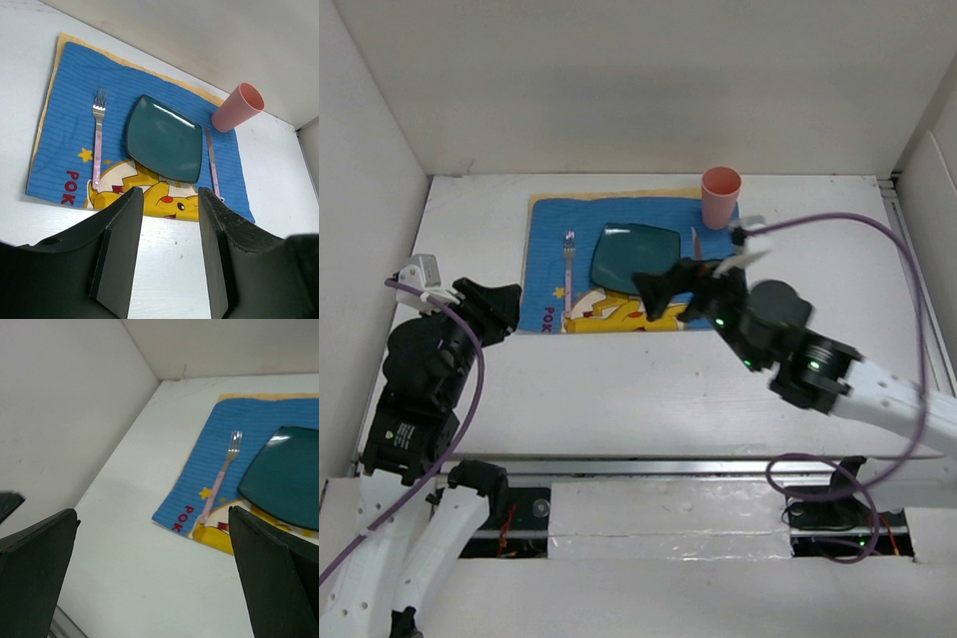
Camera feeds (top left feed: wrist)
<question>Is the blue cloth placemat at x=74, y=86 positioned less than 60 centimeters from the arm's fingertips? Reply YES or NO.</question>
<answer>YES</answer>
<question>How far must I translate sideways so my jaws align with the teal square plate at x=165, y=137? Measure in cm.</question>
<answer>2.4 centimeters to the left</answer>
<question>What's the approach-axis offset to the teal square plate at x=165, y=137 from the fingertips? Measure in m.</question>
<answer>0.322 meters</answer>
